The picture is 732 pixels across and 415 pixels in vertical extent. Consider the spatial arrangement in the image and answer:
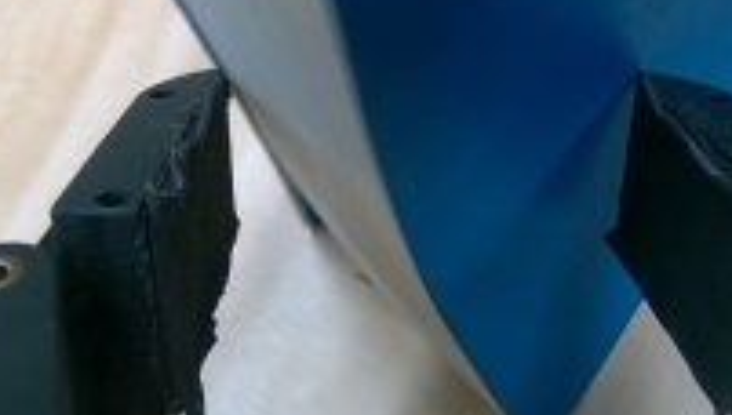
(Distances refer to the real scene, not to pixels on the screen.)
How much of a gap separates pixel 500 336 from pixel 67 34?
0.147 m

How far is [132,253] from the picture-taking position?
72 millimetres

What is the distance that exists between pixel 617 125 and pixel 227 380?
83 millimetres

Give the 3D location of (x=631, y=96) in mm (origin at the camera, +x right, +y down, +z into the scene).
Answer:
(32, -13, 93)

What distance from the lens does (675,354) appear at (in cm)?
12.7

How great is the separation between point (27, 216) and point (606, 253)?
0.122 metres

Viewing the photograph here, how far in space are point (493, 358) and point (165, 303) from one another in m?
0.041

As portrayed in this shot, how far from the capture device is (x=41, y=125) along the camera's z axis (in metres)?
0.182

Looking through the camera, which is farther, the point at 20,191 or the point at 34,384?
the point at 20,191

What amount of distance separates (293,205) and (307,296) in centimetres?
1.9

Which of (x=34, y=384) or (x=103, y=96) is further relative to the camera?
(x=103, y=96)

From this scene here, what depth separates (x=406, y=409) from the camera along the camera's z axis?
0.132 metres

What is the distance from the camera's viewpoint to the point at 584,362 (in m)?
0.124

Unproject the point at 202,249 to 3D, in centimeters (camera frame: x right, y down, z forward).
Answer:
(-1.9, 0.5, 9.2)

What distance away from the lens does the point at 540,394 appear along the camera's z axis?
0.118m

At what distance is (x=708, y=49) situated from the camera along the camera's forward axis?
100mm

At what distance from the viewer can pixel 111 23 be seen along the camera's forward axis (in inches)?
7.65

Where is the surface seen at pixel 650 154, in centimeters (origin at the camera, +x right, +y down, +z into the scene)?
(3.3, -0.6, 9.1)

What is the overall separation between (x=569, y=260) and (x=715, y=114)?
2.6 centimetres

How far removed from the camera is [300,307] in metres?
0.145
